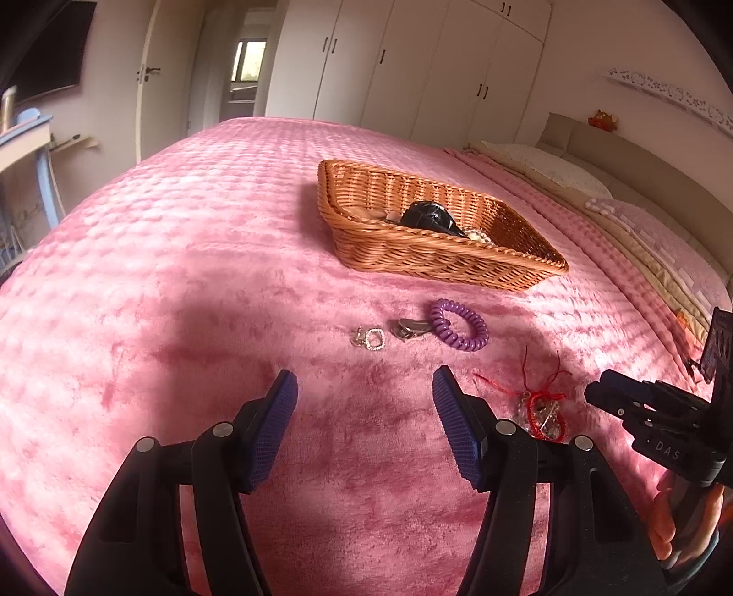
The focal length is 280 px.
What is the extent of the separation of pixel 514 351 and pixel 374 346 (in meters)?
0.130

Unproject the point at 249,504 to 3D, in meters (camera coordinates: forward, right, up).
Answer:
(0.096, -0.053, -0.092)

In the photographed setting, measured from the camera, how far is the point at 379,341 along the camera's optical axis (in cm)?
19.6

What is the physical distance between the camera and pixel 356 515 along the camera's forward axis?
10.5cm

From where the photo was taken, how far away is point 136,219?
9.39 inches

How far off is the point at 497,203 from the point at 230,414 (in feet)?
1.443

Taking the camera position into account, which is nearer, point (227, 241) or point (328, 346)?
point (328, 346)

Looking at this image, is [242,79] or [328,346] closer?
[328,346]

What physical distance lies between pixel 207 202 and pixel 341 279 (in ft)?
0.708

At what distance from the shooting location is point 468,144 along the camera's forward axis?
1446 millimetres

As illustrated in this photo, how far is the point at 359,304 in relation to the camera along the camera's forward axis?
22.2cm

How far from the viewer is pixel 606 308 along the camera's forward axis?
1.242 ft

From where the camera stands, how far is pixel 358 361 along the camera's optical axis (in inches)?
7.02

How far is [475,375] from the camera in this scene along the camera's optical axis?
0.192 m

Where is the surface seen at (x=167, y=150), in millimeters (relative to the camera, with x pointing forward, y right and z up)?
(486, -488, 375)

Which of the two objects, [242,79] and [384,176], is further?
[242,79]

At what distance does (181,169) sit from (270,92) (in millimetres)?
1697

